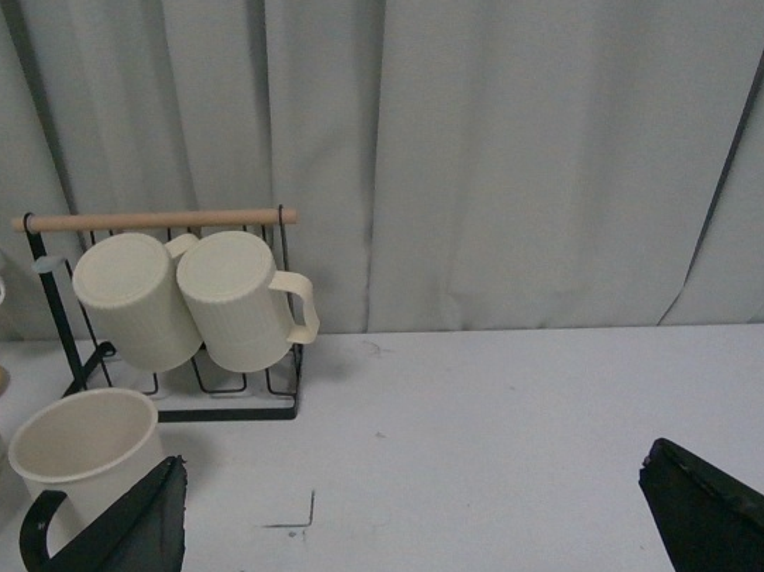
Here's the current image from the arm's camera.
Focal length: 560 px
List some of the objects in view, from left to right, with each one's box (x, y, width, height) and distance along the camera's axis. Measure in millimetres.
- white mug: [8, 387, 157, 161], 421 mm
- black dish rack: [13, 206, 290, 217], 528 mm
- white mug: [72, 232, 130, 140], 414 mm
- white mug: [176, 231, 144, 141], 416 mm

